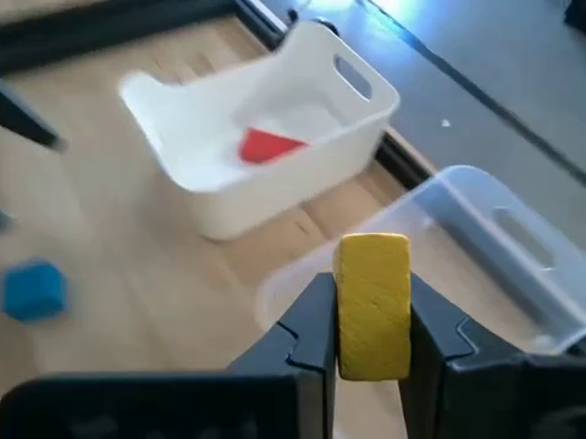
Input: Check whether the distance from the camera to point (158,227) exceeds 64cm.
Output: no
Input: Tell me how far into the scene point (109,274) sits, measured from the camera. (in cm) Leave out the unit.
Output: 31.6
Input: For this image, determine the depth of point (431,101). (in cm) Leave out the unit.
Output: 174.2
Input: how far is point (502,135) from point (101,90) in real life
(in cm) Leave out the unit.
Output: 165.9
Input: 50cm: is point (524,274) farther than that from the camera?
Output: no
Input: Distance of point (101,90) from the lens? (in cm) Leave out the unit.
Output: 42.9
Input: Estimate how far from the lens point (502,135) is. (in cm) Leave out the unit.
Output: 164.5
